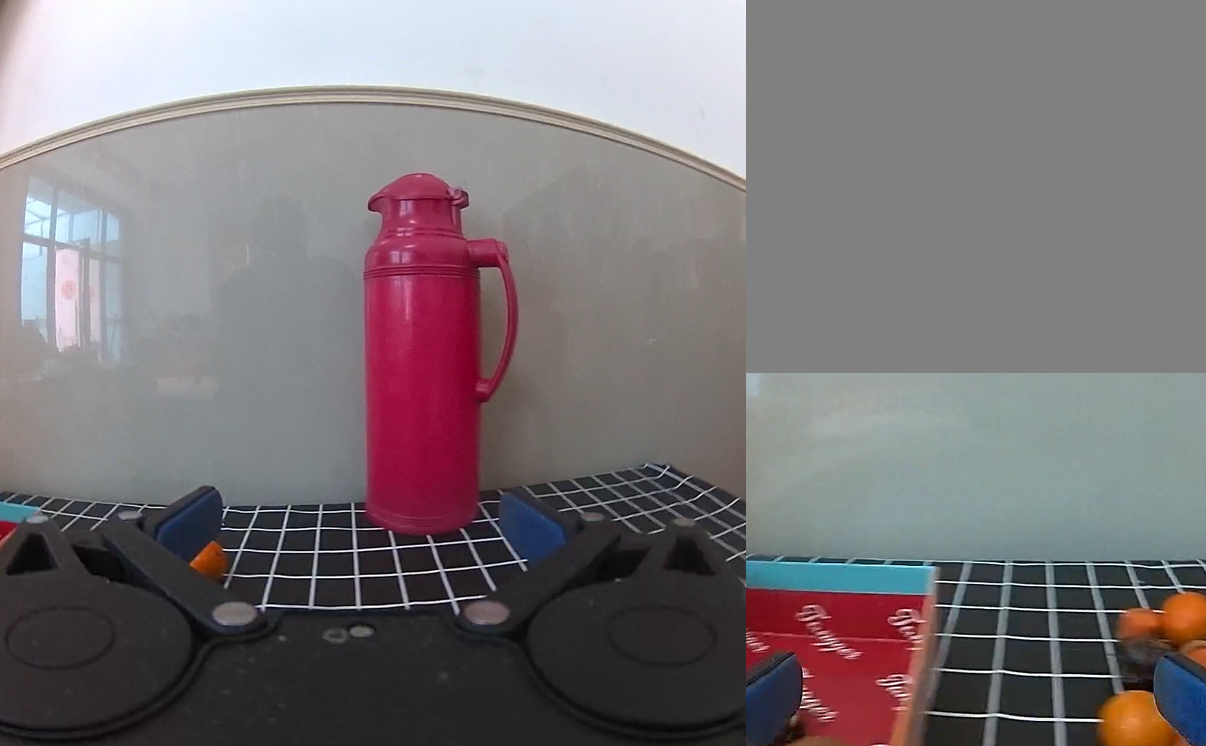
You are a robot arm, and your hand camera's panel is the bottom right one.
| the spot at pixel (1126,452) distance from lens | 527 millimetres |
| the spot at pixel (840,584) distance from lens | 371 millimetres |
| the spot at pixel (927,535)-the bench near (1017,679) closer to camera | the bench near (1017,679) |
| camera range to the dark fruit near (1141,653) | 320 millimetres |
